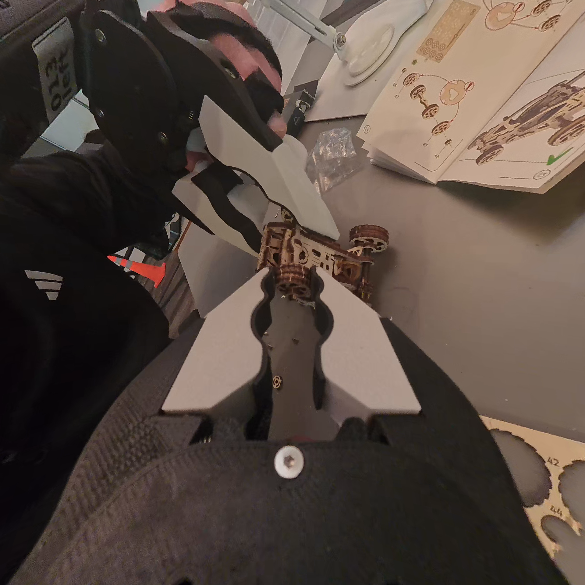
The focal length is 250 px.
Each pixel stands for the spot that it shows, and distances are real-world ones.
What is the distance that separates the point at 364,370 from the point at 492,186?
15.4 centimetres

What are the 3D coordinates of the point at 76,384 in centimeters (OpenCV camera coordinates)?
(-16.7, 7.1, 19.0)

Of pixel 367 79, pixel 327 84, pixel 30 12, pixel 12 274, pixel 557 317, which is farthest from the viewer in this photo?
pixel 327 84

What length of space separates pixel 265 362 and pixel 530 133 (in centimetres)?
20.3

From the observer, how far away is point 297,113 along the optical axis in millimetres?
392

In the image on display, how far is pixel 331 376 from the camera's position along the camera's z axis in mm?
72

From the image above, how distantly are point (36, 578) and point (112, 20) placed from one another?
18.1 centimetres

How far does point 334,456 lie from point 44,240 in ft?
1.028

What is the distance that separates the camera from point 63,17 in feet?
0.345

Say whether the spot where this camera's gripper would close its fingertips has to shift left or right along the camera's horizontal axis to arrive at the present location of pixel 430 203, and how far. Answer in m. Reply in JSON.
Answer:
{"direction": "right", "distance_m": 0.113}

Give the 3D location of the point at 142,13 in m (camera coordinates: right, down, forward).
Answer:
(-1.980, -3.672, 3.231)

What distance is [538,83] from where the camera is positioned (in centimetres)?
15.9

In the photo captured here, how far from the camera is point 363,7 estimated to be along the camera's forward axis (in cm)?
38.5

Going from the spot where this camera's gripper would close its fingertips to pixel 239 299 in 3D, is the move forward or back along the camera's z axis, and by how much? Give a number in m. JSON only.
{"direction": "back", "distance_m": 0.049}

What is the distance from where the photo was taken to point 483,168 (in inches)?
6.31

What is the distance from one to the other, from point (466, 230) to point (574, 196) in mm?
52

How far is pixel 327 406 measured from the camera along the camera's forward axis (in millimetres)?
74

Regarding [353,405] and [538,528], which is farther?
[538,528]

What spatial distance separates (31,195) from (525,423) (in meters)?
0.444

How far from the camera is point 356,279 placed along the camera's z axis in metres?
0.190

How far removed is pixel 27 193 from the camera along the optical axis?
252 millimetres

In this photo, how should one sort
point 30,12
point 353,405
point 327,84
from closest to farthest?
point 353,405, point 30,12, point 327,84

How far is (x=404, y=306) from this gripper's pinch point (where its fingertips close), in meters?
0.098

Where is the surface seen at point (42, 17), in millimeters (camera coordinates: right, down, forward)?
(-99, -110, 98)

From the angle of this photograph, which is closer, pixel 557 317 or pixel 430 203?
pixel 557 317

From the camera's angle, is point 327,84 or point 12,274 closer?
point 12,274

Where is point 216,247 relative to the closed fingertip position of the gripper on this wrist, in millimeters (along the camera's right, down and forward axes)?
(-166, -82, 379)
